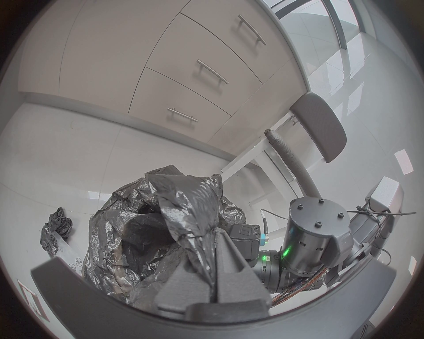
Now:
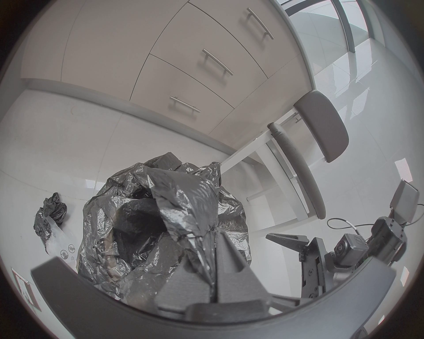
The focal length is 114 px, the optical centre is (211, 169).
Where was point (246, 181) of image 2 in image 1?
[247, 186]
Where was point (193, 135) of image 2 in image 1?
[192, 143]
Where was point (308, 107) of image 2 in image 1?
[304, 109]
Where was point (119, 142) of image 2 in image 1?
[119, 155]
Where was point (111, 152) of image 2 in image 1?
[113, 166]
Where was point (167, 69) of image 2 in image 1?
[163, 81]
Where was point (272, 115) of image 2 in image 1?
[269, 120]
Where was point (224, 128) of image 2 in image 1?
[223, 135]
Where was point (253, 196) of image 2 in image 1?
[255, 201]
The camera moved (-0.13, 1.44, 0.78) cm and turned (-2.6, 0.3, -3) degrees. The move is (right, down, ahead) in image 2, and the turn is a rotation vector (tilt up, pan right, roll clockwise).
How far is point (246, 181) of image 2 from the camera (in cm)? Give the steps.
Same point in image 1: (247, 186)
Lens distortion: small
Without the rotation = (247, 186) rotated by (2.6, -0.3, 3) degrees = (245, 183)
Disparity in y = 183 - 181 = 2 px, too small to triangulate
Depth ~ 94.9 cm
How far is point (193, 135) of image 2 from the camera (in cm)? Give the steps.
Same point in image 1: (192, 143)
Lens distortion: small
Without the rotation = (192, 143) rotated by (2.6, -0.3, 3) degrees = (193, 136)
Disparity in y = 136 - 135 = 1 px, too small to triangulate
Depth ~ 70.9 cm
